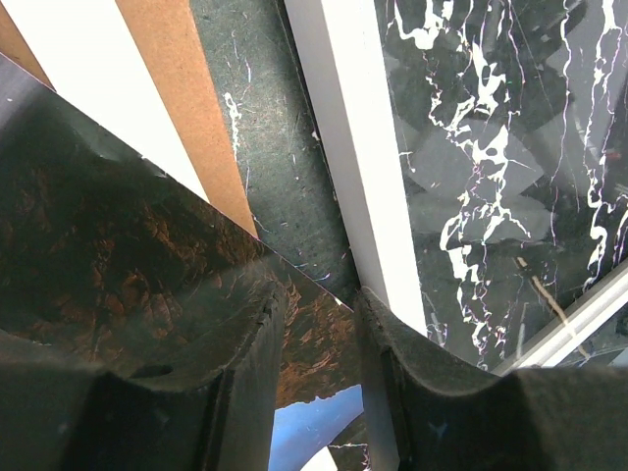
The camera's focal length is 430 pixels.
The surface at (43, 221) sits 13 cm from the camera.
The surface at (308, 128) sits 17 cm from the camera.
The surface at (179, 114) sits 14 cm from the camera.
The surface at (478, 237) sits 26 cm from the camera.
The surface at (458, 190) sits 23 cm from the camera.
